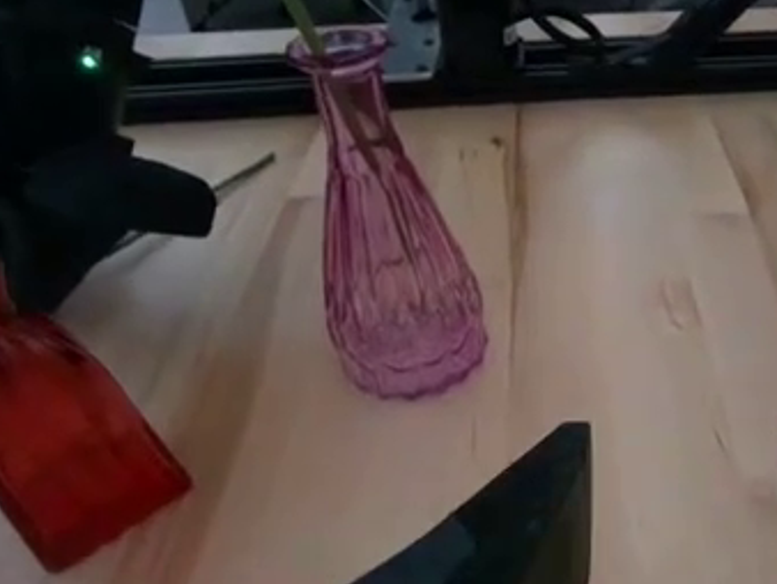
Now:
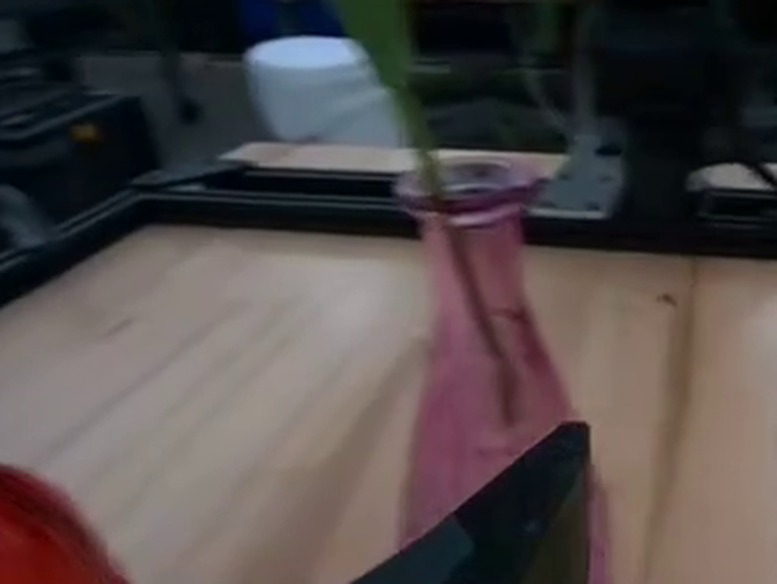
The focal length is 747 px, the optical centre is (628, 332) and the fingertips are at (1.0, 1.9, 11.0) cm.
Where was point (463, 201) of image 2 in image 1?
[337, 57]
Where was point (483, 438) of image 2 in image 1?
[385, 247]
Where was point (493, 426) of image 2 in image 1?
[391, 235]
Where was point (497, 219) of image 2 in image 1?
[365, 70]
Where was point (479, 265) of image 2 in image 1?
[356, 111]
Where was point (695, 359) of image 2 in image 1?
[527, 189]
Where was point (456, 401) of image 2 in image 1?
[359, 216]
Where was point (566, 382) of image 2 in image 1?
[437, 202]
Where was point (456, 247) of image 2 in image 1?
[337, 98]
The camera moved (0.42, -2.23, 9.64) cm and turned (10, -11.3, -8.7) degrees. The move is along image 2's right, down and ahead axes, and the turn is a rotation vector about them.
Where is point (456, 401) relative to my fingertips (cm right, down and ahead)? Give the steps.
In image 1: (359, 216)
Lens distortion: small
With the camera's turn undone = (359, 216) rotated by (-10, 11.3, 8.7) degrees = (528, 323)
Parallax in y = 323 - 401 = -78 px
Pixels from centre = 323 - 332 = -9 px
Depth = (focal length × move down - pixels from centre × move ahead) / parallax = (747 × (-2.23) - (-9) × 9.64) / (-78) = (-1665.81 - (-86.76)) / (-78) = -1579.05 / (-78) = 20.2 cm
Right of the camera = (x - centre x) × depth / focal length = (456 - 628) × 20.2 / 747 = -4.7 cm
Down from the camera = (y - centre y) × depth / focal length = (401 - 332) × 20.2 / 747 = 1.9 cm
From the fingertips = (right, down, depth) - fingertips = (-4.7, 1.9, 20.2) - (1.0, 1.9, 11.0) = (-5.7, 0.0, 9.2) cm
If I closed now, would that point be between the fingertips? no
